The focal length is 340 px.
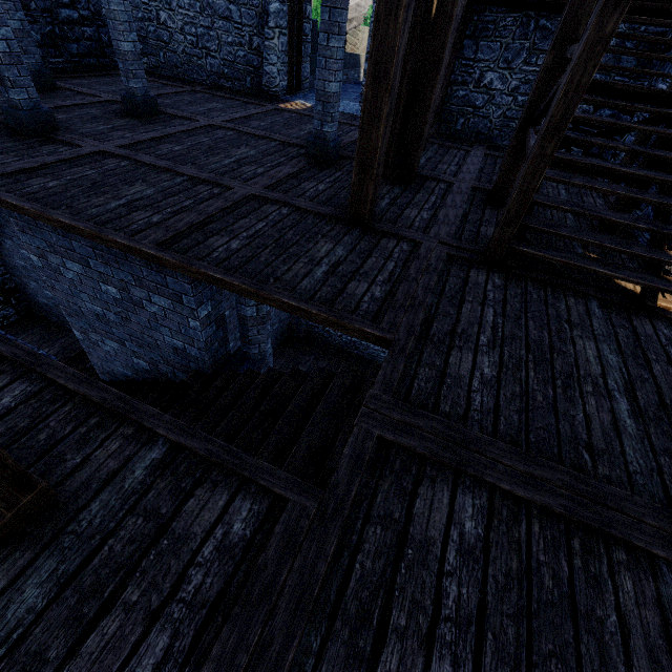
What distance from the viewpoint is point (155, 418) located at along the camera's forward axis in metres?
2.23

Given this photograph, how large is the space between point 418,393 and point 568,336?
1.93 meters

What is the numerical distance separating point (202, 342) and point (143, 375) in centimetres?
220

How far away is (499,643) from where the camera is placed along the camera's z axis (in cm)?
161

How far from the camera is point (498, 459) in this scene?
2289mm

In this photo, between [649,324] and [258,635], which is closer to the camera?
[258,635]

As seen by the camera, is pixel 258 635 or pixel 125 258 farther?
pixel 125 258

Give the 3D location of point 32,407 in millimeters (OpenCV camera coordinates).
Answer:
(-2014, 477, 2227)

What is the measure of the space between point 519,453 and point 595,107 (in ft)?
33.4

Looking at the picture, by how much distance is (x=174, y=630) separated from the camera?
4.99ft

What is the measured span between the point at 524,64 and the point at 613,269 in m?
7.58

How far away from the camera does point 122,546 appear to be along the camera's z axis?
1.73 meters

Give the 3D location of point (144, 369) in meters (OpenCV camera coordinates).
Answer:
(-3.28, 0.57, 5.75)

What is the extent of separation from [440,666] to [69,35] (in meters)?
16.2

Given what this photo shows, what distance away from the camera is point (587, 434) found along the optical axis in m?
2.57

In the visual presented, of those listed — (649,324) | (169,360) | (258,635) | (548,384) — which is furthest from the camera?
(169,360)

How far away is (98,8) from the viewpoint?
1066cm

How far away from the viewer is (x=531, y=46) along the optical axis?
26.6ft

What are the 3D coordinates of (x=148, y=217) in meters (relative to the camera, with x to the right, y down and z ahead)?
(-2.39, -1.51, 4.29)

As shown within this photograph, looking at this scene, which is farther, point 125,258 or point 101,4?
point 101,4

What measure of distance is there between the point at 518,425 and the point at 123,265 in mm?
4598

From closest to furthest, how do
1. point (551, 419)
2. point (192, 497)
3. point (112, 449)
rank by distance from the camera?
point (192, 497), point (112, 449), point (551, 419)

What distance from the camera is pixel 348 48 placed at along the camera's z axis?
16531 mm
